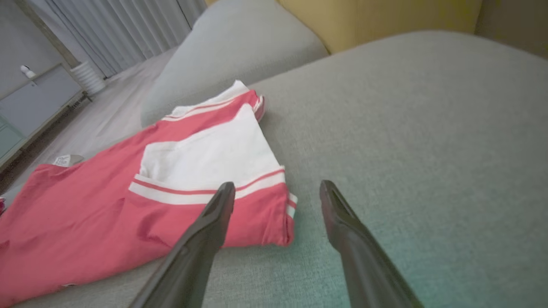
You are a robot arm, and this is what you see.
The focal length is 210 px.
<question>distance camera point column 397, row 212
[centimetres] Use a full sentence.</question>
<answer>The depth of point column 397, row 212 is 13.7cm.</answer>
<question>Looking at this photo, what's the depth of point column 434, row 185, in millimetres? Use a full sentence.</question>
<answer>In this image, the depth of point column 434, row 185 is roughly 140mm.</answer>
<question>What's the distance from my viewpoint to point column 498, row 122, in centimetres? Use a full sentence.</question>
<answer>The distance from the camera to point column 498, row 122 is 15.7cm.</answer>
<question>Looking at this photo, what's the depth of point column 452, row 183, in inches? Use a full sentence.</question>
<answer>From where the picture was taken, point column 452, row 183 is about 5.4in away.</answer>
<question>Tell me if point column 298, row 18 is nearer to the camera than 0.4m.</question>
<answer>No.</answer>
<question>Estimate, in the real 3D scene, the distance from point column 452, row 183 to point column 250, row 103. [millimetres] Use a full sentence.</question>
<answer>Measured in 3D, the distance from point column 452, row 183 to point column 250, row 103 is 222mm.</answer>
